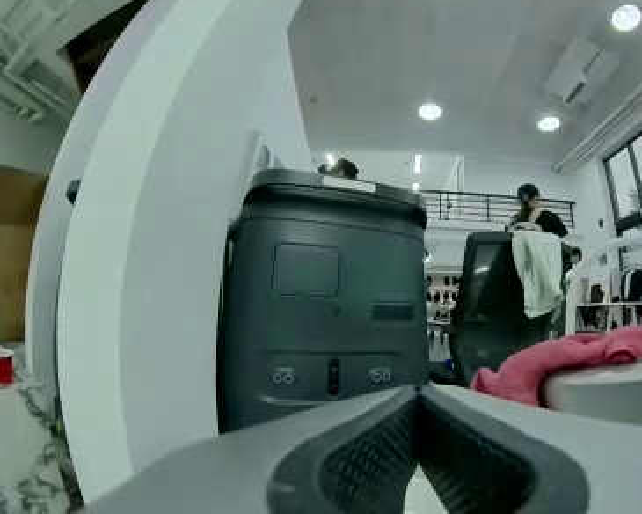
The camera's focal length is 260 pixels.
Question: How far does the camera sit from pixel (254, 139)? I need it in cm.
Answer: 204.1

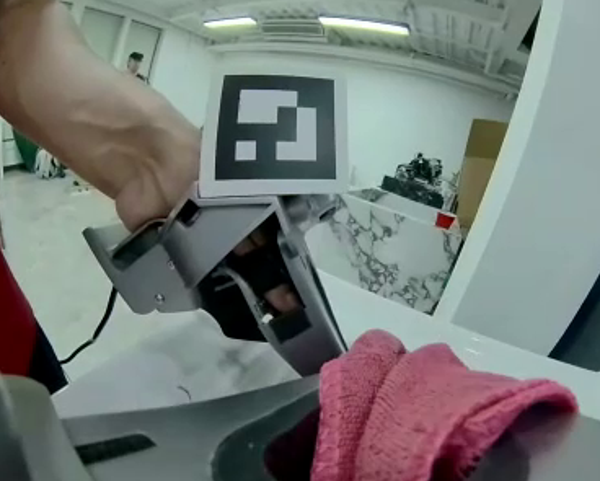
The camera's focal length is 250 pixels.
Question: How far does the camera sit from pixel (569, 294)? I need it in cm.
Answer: 27.2

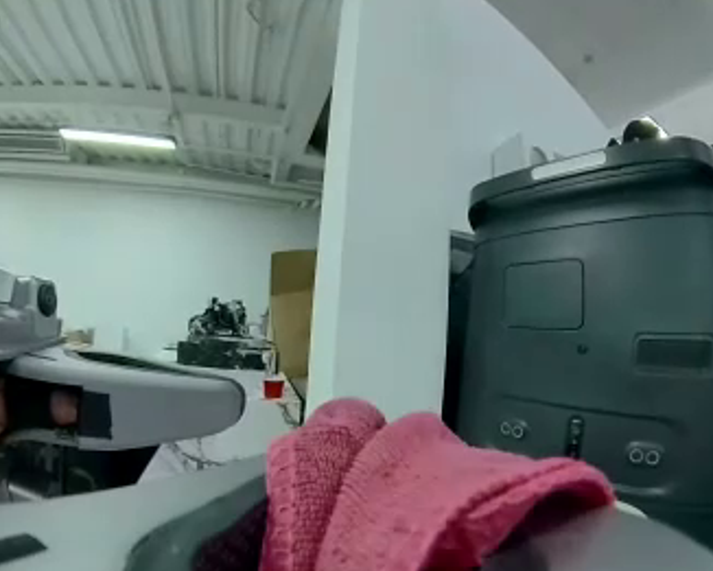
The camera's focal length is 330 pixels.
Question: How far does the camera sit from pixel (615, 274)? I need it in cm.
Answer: 47.0

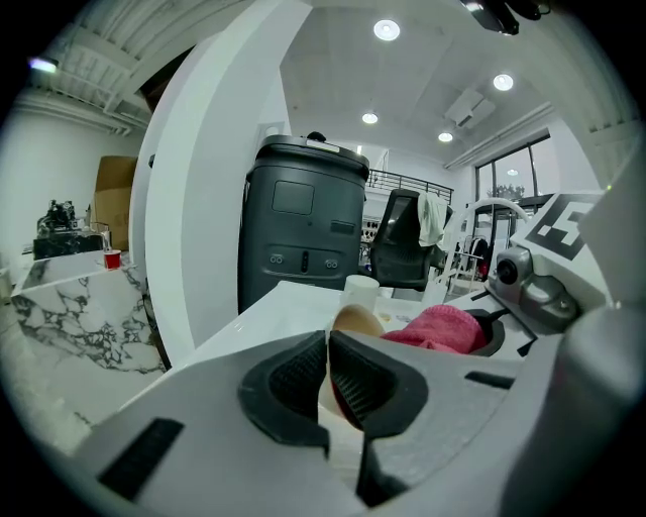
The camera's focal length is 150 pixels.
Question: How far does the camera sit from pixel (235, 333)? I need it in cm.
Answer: 22.6

